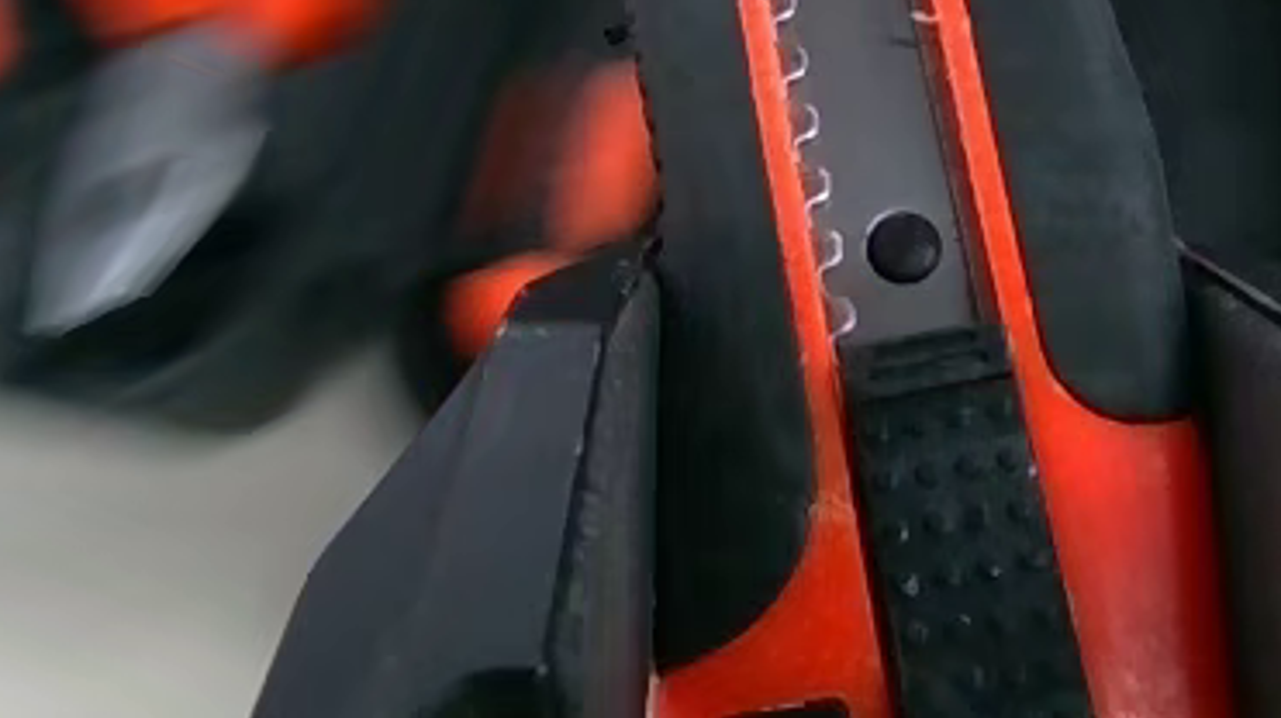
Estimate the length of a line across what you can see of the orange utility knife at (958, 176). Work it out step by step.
True span ≈ 3.4 cm
Opposite edges: (663, 193), (1159, 165)
Apparent span = √((1159 − 663)² + (193 − 165)²) = 497 px
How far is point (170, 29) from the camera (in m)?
0.218
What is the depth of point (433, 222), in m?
0.198
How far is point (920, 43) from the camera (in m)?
0.097
